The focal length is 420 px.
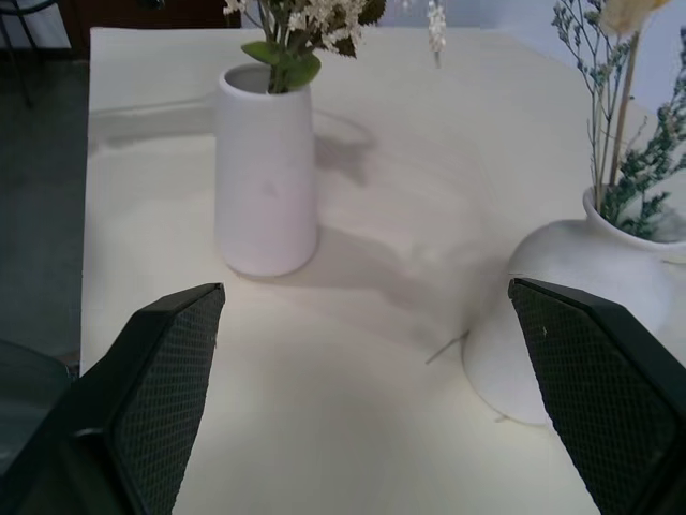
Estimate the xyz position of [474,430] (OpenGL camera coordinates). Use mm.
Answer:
(84, -107, -257)

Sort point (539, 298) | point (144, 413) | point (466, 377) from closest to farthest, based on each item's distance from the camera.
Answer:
point (144, 413)
point (539, 298)
point (466, 377)

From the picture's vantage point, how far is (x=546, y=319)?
88mm

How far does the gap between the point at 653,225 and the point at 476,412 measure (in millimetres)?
147

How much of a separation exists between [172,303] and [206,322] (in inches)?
0.43

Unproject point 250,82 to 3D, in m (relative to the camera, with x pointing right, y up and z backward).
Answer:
(-0.055, 0.110, -0.266)

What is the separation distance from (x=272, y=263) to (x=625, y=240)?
20.8 centimetres

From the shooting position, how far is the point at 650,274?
0.189 meters

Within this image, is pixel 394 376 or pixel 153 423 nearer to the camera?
pixel 153 423

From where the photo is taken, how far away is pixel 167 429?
0.068 meters

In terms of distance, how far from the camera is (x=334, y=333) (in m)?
0.299

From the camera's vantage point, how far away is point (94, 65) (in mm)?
549

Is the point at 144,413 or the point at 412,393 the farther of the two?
the point at 412,393

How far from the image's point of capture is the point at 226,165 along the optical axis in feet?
0.870

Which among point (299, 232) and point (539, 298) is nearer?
point (539, 298)

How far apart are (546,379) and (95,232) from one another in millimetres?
354

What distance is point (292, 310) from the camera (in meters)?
0.307

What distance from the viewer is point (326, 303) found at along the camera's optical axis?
12.44 inches

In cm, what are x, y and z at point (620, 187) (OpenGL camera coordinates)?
(12.8, 3.1, -19.0)

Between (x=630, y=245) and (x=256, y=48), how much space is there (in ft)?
0.696

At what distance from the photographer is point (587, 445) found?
7.2 cm

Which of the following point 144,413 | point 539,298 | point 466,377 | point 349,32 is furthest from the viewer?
point 466,377

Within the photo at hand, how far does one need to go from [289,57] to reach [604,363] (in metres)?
0.218
